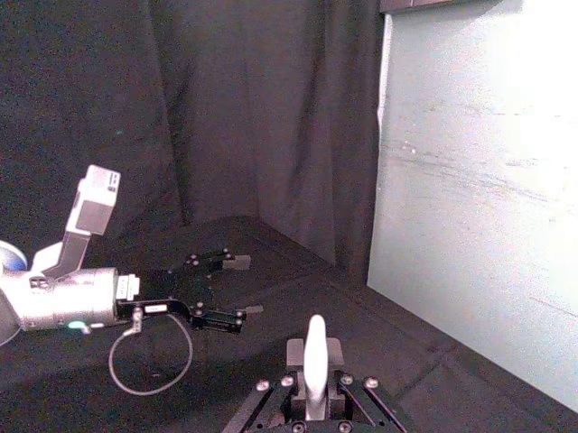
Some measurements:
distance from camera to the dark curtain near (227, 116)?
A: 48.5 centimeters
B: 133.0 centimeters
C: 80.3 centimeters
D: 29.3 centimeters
C
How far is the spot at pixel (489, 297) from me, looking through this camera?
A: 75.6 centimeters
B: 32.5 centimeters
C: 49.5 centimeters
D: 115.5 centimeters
A
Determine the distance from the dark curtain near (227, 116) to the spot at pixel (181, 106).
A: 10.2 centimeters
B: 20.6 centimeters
A
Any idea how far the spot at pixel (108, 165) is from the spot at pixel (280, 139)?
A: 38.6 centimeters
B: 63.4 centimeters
A
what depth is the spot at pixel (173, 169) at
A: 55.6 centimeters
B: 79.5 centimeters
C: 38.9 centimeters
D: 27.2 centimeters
B
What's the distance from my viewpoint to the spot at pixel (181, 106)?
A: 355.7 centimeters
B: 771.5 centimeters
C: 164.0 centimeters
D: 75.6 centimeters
D
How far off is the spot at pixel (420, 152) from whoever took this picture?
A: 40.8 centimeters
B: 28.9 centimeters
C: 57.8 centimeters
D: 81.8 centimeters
D
